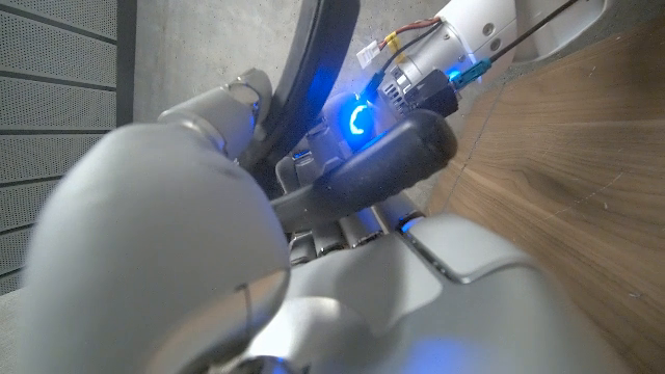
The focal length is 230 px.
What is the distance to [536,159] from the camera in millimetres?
350

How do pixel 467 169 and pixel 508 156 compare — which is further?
pixel 467 169

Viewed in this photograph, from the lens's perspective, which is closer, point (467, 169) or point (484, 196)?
point (484, 196)

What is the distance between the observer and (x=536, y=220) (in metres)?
0.298

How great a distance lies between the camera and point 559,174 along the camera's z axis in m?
0.294

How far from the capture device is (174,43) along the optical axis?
3.439 ft

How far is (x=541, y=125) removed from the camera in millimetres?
373

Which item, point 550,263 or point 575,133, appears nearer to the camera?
point 550,263

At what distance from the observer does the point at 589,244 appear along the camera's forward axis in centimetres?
22.0

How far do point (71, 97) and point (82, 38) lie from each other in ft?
0.754

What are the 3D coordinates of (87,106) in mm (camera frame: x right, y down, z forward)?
(-1081, -357, 1051)

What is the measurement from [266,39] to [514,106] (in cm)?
88.0

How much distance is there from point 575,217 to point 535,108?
253 millimetres

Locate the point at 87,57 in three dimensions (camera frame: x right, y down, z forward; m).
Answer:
(-1.041, -0.539, 1.013)

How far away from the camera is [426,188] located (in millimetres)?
858

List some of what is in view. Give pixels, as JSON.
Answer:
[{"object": "black handle", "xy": [390, 164]}]

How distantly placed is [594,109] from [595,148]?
0.058 m

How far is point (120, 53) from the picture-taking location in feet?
3.579
